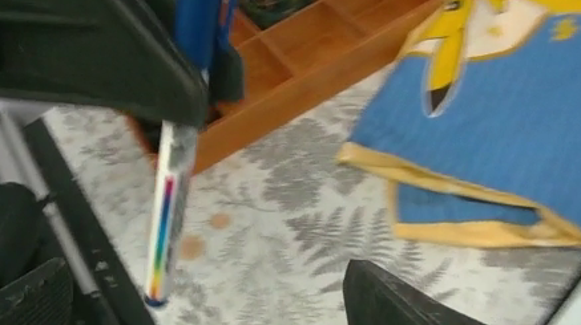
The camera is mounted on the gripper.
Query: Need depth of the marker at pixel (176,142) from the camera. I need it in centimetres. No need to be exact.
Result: 16
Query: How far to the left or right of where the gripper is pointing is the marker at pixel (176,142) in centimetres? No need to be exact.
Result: left 1
